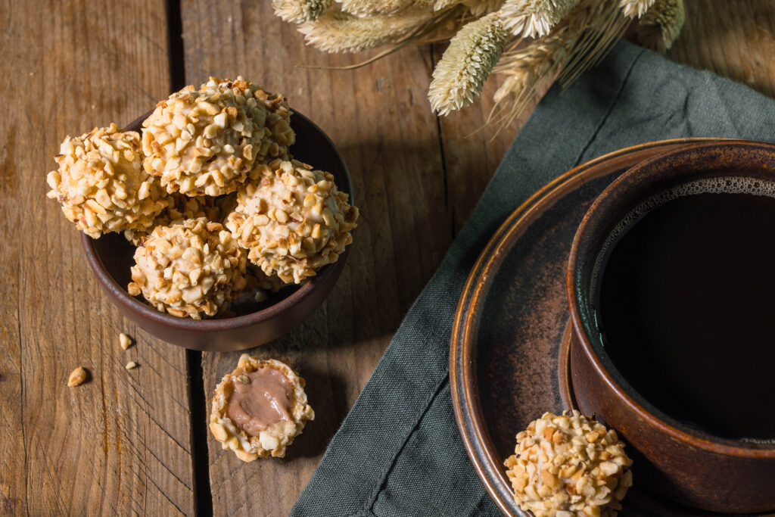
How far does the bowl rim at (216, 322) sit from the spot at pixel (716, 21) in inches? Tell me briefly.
~9.3in

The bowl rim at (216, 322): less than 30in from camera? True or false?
true

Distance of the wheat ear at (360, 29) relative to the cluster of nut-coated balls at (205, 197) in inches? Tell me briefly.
Roughly 3.5in in a straight line.

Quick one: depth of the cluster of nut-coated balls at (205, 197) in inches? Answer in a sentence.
It's 14.0in away.

